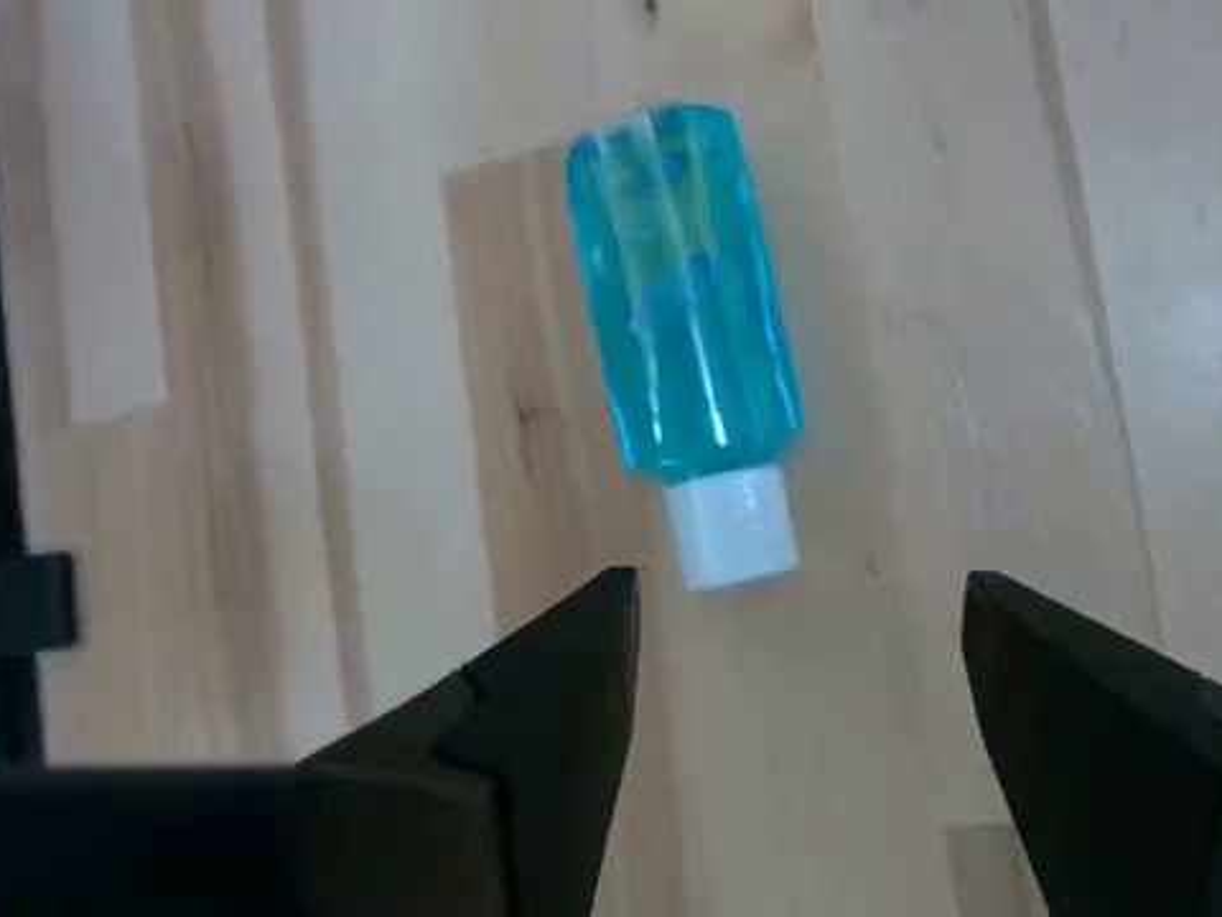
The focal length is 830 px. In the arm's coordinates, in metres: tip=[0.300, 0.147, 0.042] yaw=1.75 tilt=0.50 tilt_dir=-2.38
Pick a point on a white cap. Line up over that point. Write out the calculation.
White cap: at (726, 508)
Going straight down, the gripper lands at: (859, 571)
Error right in the picture ≈ -0.021 m
Error up in the picture ≈ 0.013 m
Picture right, in the arm's axes = (cos(yaw), sin(yaw)) = (cos(1.75), sin(1.75)) = (-0.178, 0.984)
Picture up, in the arm's axes = (-sin(yaw), cos(yaw)) = (-0.984, -0.178)
Move = error right × picture right + error up × picture up = -0.021 × (-0.178, 0.984) + 0.013 × (-0.984, -0.178) = (-0.009, -0.023) m
Goal = tip + move = (0.300, 0.147) + (-0.009, -0.023) = (0.291, 0.124) m
Length of the move = √((-0.009)² + (-0.023)²) = 0.025 m
Lined up already (within 0.02 m)? 0.025 ≥ 0.02, so no
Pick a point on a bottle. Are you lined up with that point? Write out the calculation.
Bottle: at (658, 179)
Going straight down, the gripper lands at: (859, 571)
Error right in the picture ≈ -0.034 m
Error up in the picture ≈ 0.073 m
Picture right, in the arm's axes = (cos(yaw), sin(yaw)) = (cos(1.75), sin(1.75)) = (-0.178, 0.984)
Picture up, in the arm's axes = (-sin(yaw), cos(yaw)) = (-0.984, -0.178)
Move = error right × picture right + error up × picture up = -0.034 × (-0.178, 0.984) + 0.073 × (-0.984, -0.178) = (-0.066, -0.046) m
Goal = tip + move = (0.300, 0.147) + (-0.066, -0.046) = (0.234, 0.101) m
Length of the move = √((-0.066)² + (-0.046)²) = 0.080 m
Lined up (within 0.02 m)? 0.080 ≥ 0.02, so no
